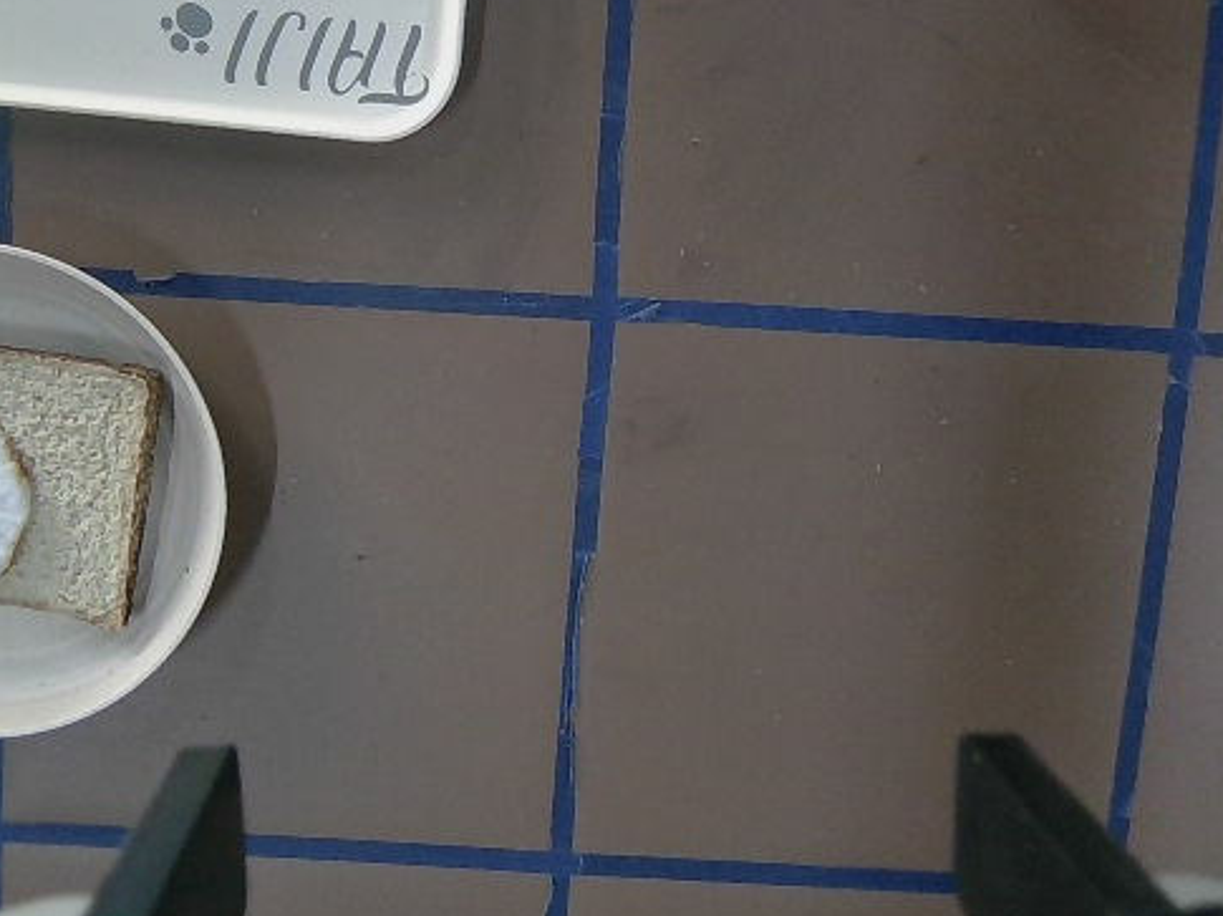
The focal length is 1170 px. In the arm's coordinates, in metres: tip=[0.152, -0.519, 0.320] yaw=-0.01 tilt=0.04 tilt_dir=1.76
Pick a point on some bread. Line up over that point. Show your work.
Bread: at (76, 417)
Going straight down, the gripper lands at: (543, 442)
Error right in the image ~ -0.183 m
Error up in the image ~ 0.016 m
Image right, in the arm's axes = (cos(yaw), sin(yaw)) = (cos(-0.01), sin(-0.01)) = (1.000, -0.010)
Image up, in the arm's axes = (-sin(yaw), cos(yaw)) = (0.010, 1.000)
Move = error right * image right + error up * image up = -0.183 * (1.000, -0.010) + 0.016 * (0.010, 1.000) = (-0.183, 0.018) m
Target = tip + move = (0.152, -0.519) + (-0.183, 0.018) = (-0.031, -0.501) m
Distance to move = sqrt((-0.183)**2 + 0.018**2) = 0.184 m
Already lined up (within 0.02 m)? 0.184 >= 0.02, so no
